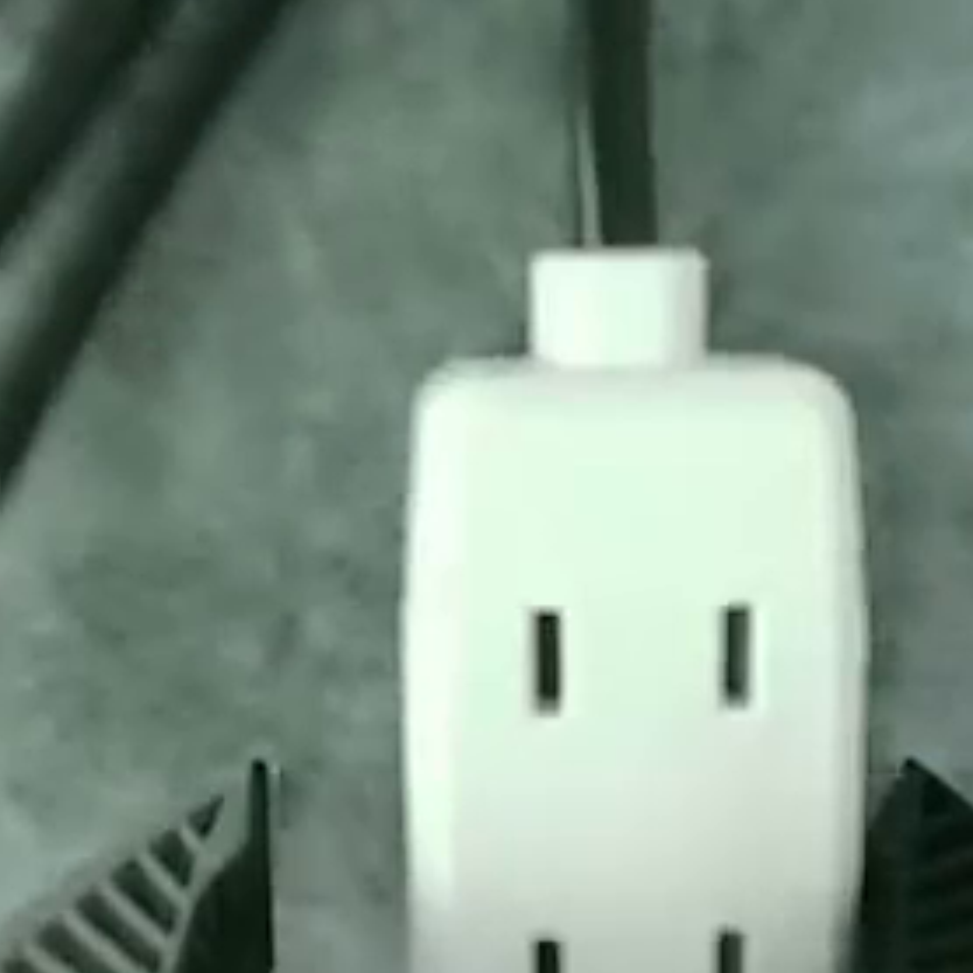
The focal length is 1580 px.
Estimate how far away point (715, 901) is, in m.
0.109
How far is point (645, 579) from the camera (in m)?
0.106
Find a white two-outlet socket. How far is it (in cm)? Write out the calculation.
Pixel: (631, 600)
Opposite edges: (404, 677), (862, 677)
Apparent size = 862 - 404 = 458 px
Actual size ≈ 3.1 cm
Depth = focal length · actual size / apparent size = 1580 · 3.1 / 458 = 10.7 cm
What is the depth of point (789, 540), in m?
0.105
